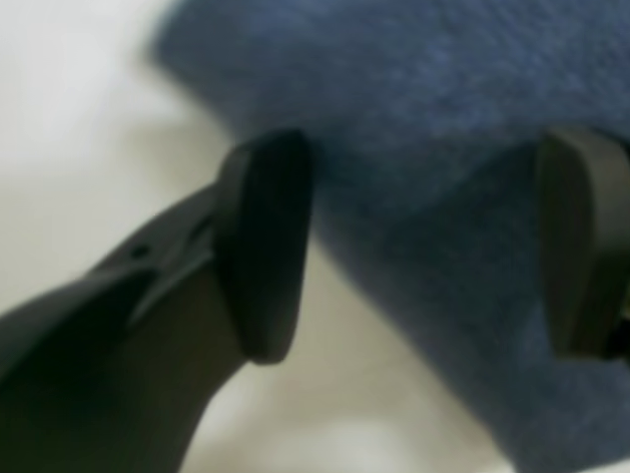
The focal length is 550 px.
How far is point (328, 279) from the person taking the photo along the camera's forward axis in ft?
0.485

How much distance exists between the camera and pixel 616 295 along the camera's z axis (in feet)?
0.247

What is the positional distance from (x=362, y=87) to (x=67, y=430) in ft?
0.296

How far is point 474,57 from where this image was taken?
12.7cm

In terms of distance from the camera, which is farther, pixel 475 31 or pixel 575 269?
pixel 475 31

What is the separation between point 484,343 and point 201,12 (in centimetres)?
11.0

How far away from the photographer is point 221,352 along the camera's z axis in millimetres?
95

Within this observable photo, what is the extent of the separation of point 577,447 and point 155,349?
0.131 metres

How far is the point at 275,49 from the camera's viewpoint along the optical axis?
131mm

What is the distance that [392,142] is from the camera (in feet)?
0.429

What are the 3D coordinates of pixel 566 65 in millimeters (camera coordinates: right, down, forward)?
(64, -44, 128)

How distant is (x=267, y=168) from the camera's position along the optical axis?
0.097m

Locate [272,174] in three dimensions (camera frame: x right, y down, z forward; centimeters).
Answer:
(-0.7, -1.1, 9.9)

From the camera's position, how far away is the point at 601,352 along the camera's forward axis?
0.083m

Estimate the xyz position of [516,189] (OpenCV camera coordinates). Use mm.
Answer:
(52, -12, 134)

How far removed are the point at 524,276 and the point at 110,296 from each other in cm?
10.3

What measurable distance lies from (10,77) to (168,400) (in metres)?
0.099

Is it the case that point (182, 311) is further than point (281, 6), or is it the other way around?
point (281, 6)

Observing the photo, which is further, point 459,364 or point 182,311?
point 459,364

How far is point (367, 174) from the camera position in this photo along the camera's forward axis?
13.4 cm

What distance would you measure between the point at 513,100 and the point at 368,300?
6.5cm
